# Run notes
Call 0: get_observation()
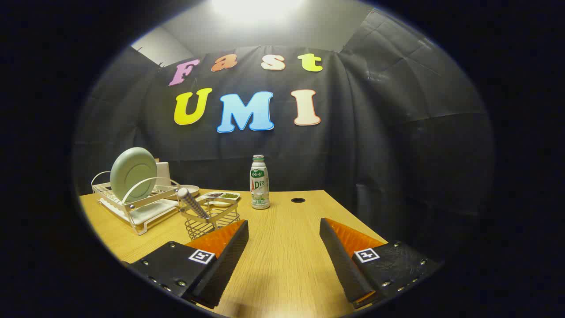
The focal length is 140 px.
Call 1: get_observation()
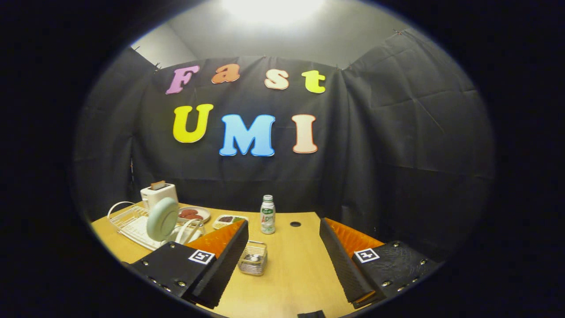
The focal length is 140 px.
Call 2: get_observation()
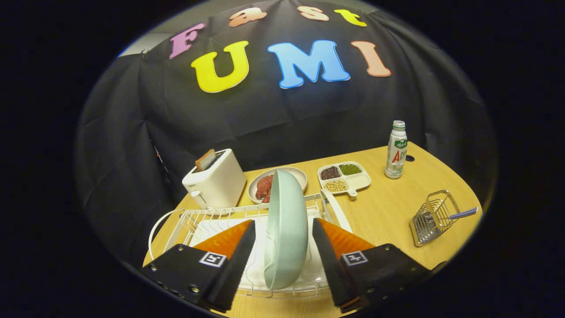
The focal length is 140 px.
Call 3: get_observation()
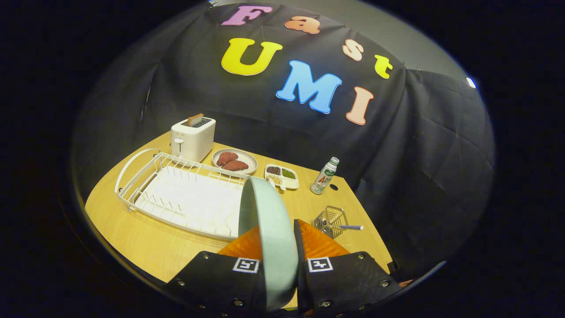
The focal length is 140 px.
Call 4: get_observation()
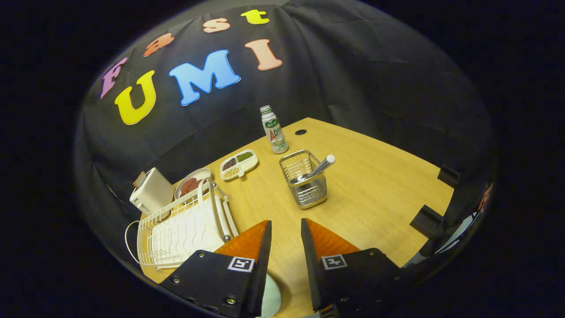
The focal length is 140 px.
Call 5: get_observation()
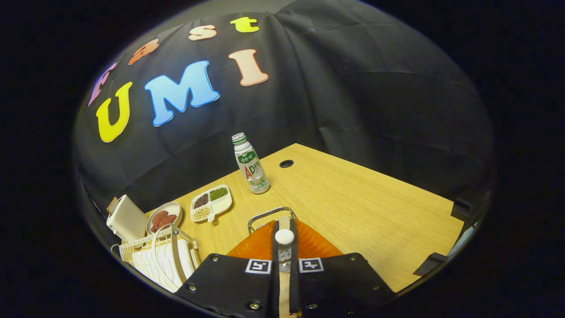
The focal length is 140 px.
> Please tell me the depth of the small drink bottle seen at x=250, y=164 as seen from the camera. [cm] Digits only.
35.5
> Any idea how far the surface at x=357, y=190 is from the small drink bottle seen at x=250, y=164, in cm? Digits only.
27.4
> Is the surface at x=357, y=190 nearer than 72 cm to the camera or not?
Yes
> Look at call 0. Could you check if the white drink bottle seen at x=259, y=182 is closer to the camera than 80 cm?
Yes
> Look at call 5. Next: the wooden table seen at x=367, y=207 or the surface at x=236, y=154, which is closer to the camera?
wooden table seen at x=367, y=207
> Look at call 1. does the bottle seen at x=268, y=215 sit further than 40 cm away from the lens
Yes
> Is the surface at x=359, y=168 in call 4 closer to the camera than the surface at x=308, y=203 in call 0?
Yes
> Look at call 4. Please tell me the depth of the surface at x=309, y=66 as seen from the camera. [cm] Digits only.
76.4
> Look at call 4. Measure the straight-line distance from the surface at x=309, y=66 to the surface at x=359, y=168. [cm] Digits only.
89.8
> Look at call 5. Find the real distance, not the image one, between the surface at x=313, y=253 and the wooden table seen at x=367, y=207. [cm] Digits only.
23.7
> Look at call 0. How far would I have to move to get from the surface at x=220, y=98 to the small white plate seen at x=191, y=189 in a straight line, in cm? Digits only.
68.7
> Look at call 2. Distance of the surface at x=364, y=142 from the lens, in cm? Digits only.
69.2
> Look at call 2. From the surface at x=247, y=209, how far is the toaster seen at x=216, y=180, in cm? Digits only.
12.3
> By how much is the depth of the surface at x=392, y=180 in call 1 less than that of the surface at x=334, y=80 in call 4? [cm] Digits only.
14.9
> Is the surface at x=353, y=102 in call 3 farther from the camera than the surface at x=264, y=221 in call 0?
Yes
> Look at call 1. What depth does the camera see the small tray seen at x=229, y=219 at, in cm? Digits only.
59.5
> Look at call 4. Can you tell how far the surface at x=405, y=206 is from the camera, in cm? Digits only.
20.0
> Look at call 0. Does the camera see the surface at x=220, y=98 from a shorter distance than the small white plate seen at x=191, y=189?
No
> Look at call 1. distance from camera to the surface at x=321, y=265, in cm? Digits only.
31.4
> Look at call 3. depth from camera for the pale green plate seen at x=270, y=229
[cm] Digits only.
8.7
